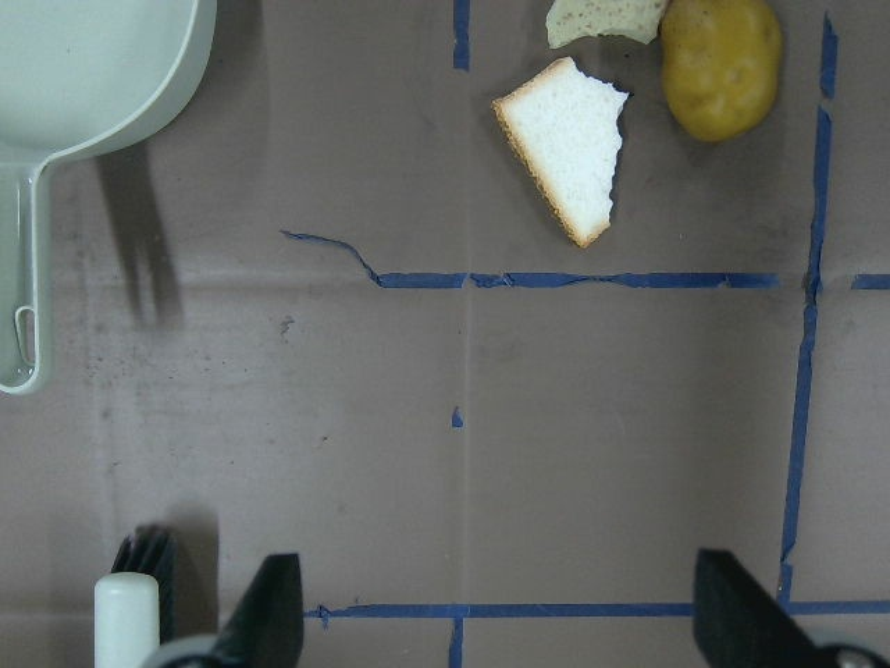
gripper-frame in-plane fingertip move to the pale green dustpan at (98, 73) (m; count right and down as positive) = -0.235, -0.195
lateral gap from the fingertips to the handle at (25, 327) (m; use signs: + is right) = -0.256
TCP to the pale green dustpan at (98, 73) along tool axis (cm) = 27.2
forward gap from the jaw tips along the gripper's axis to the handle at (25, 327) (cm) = 21.6
